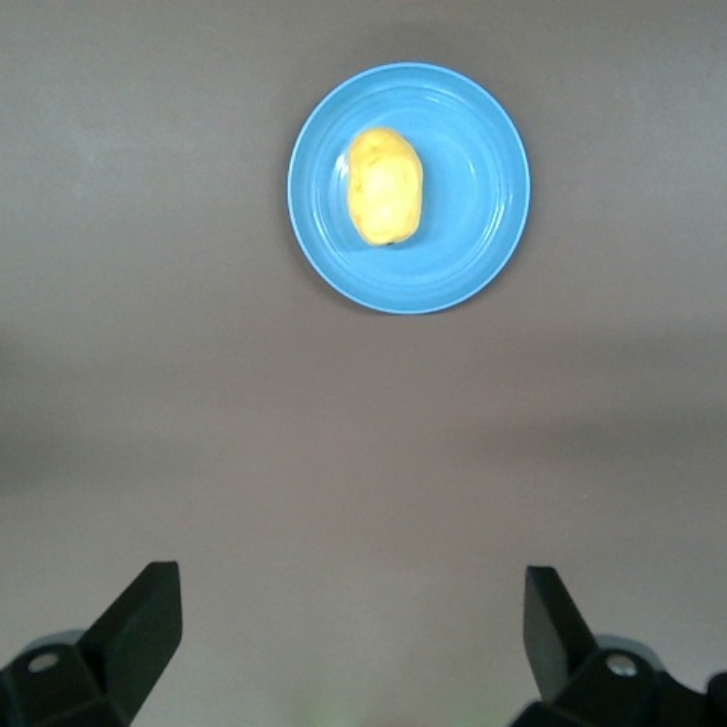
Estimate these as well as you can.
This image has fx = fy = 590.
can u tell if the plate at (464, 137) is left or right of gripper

right

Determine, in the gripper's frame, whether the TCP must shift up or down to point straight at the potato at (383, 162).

up

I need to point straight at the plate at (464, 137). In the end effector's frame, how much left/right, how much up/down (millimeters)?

right by 71 mm; up by 212 mm

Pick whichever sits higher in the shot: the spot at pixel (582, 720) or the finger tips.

the finger tips

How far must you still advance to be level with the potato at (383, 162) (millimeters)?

310 mm

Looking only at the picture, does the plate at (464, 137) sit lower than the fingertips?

no

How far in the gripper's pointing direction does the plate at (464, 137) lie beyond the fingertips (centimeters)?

35.0 cm

